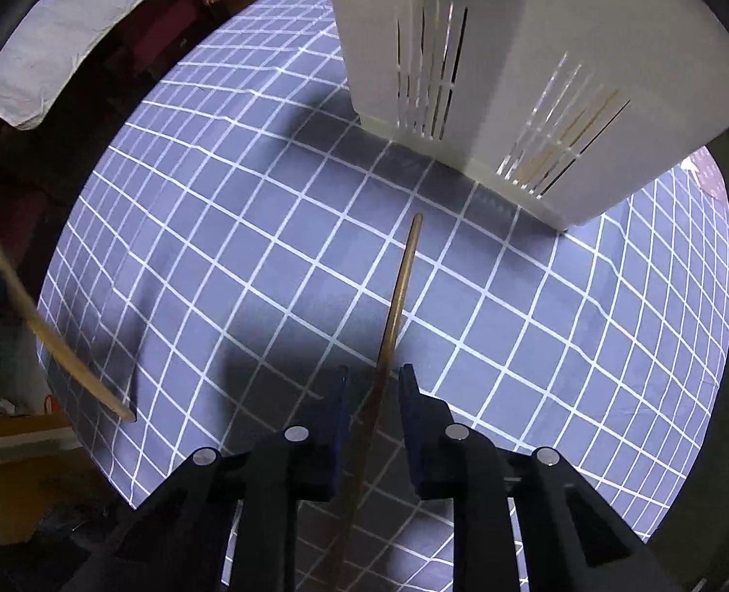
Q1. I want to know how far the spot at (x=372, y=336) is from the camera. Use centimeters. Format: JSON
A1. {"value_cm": 13.7}

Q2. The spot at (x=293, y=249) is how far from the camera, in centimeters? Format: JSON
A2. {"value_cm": 14.7}

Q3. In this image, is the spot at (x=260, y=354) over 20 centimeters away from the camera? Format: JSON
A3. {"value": false}

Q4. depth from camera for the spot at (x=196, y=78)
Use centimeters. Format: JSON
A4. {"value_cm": 18.3}

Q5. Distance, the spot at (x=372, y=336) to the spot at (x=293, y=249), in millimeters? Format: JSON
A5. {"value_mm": 58}

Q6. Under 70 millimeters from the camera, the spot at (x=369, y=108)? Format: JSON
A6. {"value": false}

